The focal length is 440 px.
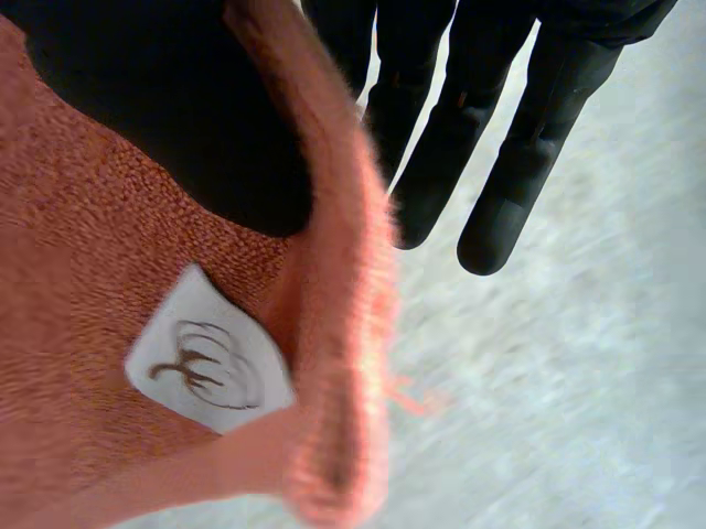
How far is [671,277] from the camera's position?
845mm

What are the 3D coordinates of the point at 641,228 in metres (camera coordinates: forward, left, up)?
(0.813, -0.551, 0.061)

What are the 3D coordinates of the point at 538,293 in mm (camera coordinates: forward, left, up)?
(717, -314, -54)

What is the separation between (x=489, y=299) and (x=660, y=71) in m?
0.59

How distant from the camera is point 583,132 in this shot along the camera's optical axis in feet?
2.45

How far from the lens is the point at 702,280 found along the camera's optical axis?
88.3 cm

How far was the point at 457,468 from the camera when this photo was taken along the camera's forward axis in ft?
2.13

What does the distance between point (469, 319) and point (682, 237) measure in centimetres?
53.6

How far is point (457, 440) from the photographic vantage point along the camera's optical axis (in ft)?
2.13

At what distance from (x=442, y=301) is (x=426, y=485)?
0.27 metres

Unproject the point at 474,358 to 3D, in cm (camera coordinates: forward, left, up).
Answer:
(66.4, -19.2, -15.0)

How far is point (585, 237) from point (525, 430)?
34.5 centimetres

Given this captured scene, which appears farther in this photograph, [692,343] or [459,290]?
[692,343]

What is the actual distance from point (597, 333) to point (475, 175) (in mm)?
375

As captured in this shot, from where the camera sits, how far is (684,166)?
0.85 metres

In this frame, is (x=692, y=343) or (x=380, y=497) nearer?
(x=380, y=497)

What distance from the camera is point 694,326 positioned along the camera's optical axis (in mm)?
875

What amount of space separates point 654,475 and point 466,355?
51.3 centimetres

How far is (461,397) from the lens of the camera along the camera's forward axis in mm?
654

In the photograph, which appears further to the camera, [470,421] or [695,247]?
[695,247]

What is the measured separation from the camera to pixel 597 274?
0.77 metres
